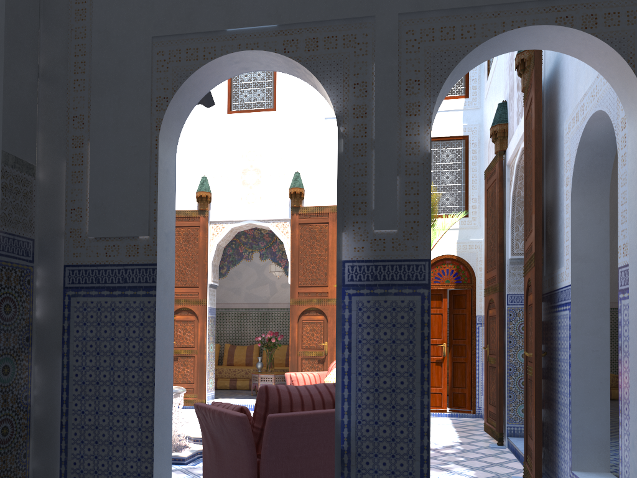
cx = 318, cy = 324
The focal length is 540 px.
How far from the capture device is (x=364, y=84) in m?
1.98

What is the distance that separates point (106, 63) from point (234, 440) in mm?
1760

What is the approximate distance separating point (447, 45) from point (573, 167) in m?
1.13

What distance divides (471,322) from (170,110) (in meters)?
5.11

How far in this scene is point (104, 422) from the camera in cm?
213

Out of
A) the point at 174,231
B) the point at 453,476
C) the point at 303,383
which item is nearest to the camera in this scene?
the point at 174,231

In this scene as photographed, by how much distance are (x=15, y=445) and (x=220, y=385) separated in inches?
256

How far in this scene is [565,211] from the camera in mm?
2840

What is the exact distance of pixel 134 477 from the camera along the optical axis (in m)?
2.10

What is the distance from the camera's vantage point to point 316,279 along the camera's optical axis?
6.64m

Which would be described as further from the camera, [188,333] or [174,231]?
[188,333]

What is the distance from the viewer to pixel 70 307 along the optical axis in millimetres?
2165

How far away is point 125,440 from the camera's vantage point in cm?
211

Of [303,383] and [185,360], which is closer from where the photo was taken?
[303,383]

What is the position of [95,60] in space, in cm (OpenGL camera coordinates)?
(-89, 105, -217)

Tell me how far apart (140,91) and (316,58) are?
0.70m

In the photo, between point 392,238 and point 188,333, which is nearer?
point 392,238

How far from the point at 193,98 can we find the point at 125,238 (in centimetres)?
59

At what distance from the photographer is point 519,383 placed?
4.57 m

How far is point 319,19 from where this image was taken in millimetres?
2011

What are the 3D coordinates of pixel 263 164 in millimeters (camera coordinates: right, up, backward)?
(-693, 2027, -6857)

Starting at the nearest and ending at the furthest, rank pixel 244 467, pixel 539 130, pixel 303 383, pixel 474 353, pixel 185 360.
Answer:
pixel 244 467 → pixel 539 130 → pixel 303 383 → pixel 474 353 → pixel 185 360

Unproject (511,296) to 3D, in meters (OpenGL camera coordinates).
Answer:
(1.63, 0.24, -4.60)
